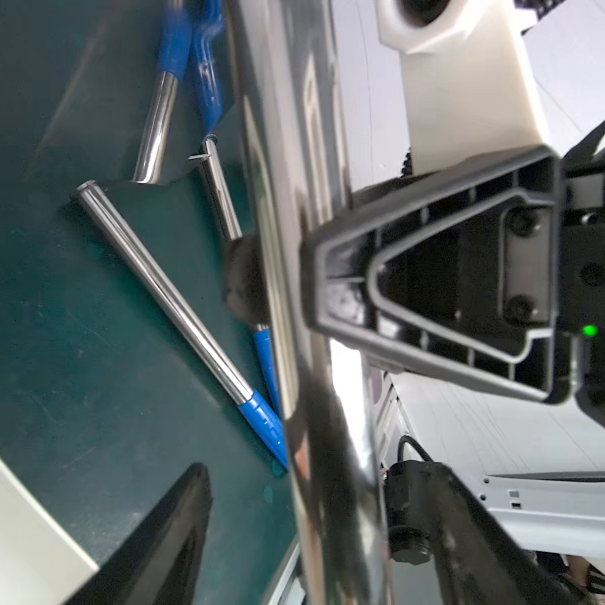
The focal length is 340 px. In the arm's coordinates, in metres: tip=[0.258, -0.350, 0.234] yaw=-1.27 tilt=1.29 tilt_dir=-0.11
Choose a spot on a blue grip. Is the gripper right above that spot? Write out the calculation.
Blue grip: pixel (260, 417)
Spot straight below the gripper: (22, 517)
Offset right in the image: about 0.167 m
Offset up in the image: about 0.090 m
Image right, in the arm's axes = (cos(yaw), sin(yaw)) = (cos(-1.27), sin(-1.27)) = (0.296, -0.955)
Image up, in the arm's axes = (-sin(yaw), cos(yaw)) = (0.955, 0.296)
Move = offset right * image right + offset up * image up = 0.167 * (0.296, -0.955) + 0.090 * (0.955, 0.296) = (0.135, -0.133) m
Goal = tip + move = (0.258, -0.350) + (0.135, -0.133) = (0.393, -0.483) m
Length of the move = sqrt(0.135^2 + (-0.133)^2) = 0.190 m
Lined up (within 0.02 m)? 0.190 >= 0.02, so no
